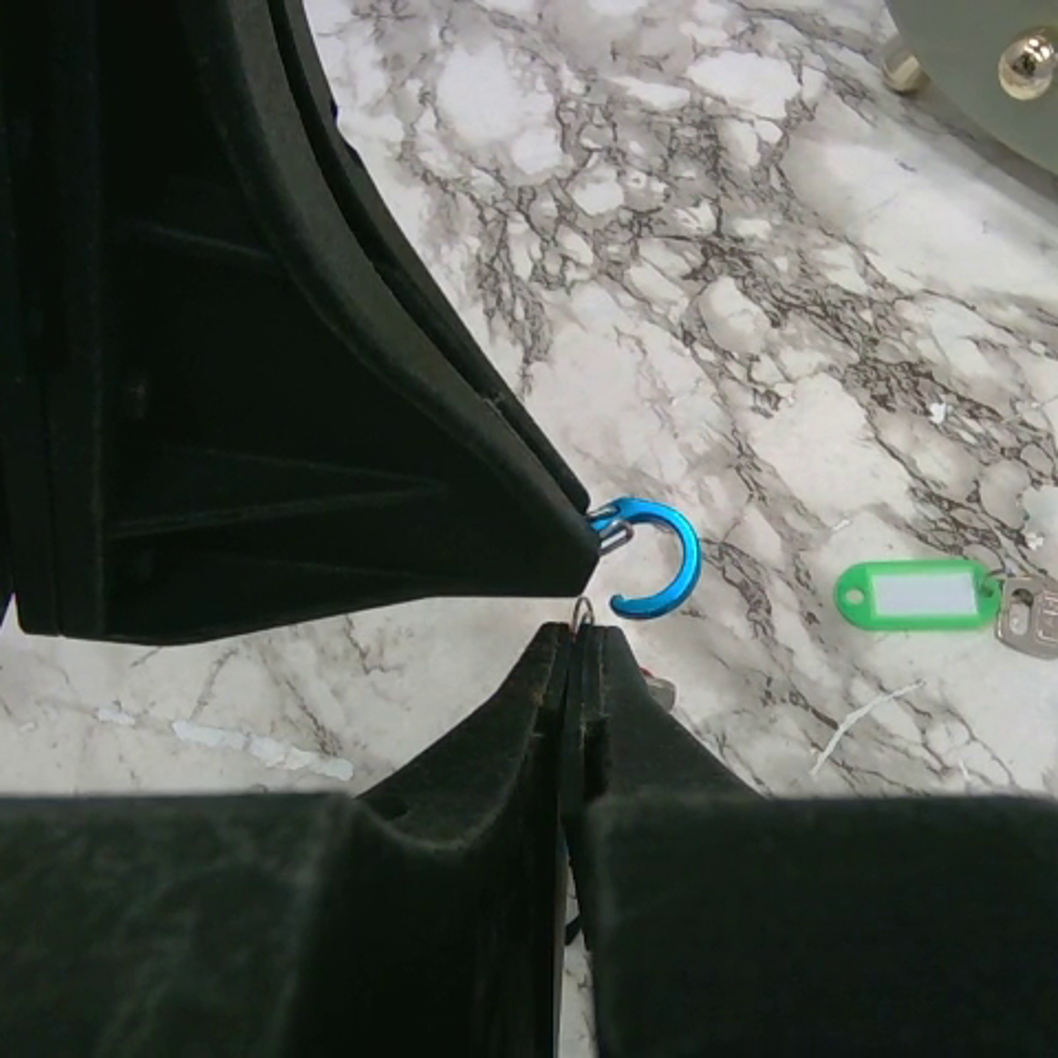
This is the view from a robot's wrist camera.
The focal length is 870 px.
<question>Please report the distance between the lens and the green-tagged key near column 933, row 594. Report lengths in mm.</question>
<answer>263 millimetres</answer>
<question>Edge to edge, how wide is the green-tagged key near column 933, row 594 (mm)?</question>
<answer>22 millimetres</answer>
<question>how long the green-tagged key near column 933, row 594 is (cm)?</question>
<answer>4.8 centimetres</answer>
